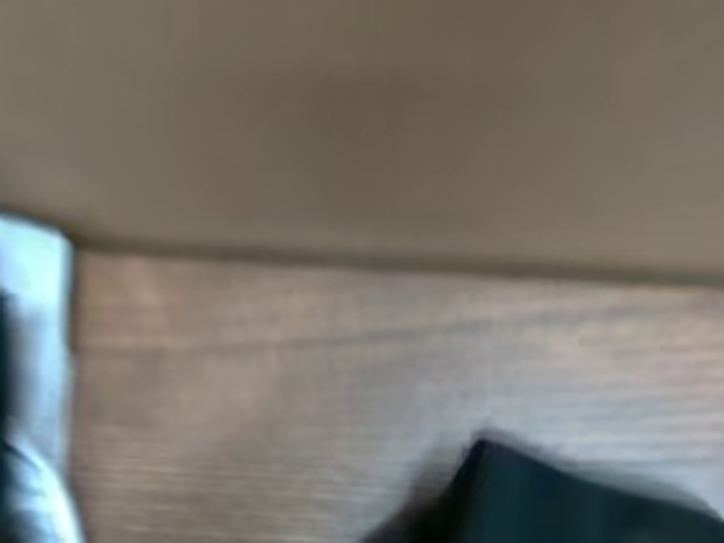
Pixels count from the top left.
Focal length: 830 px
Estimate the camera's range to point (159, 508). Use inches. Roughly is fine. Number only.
14

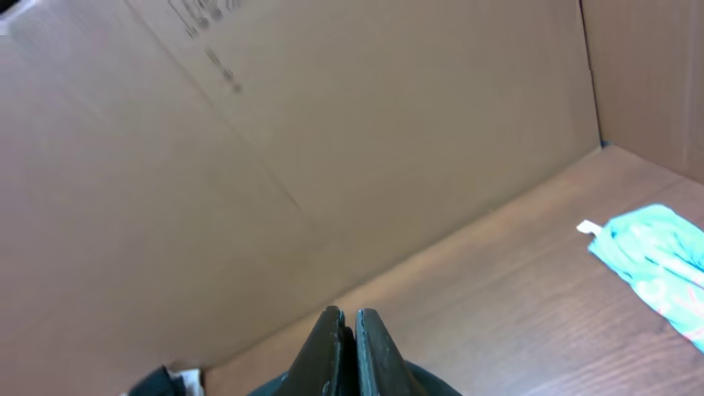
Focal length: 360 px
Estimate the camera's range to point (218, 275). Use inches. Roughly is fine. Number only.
31

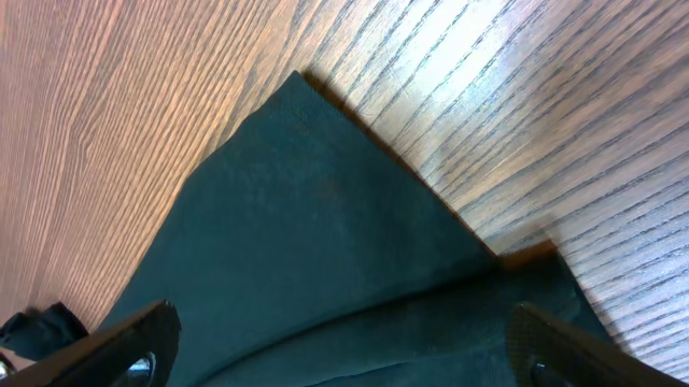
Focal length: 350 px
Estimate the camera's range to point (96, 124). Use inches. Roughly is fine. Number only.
10

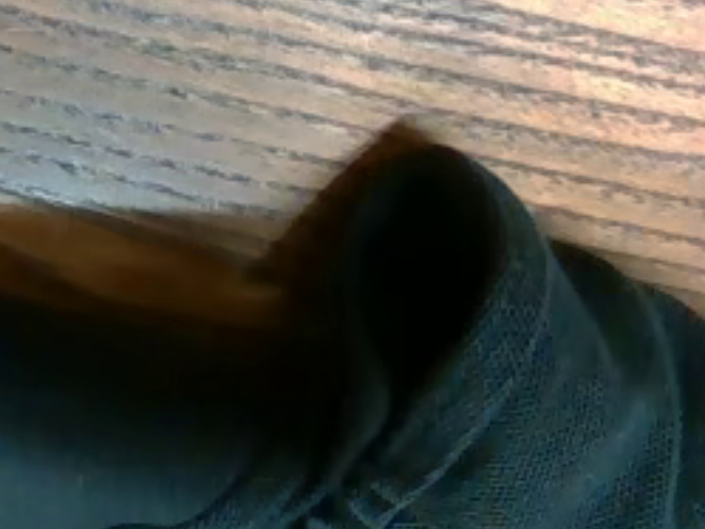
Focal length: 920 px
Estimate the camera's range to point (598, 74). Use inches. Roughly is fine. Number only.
6

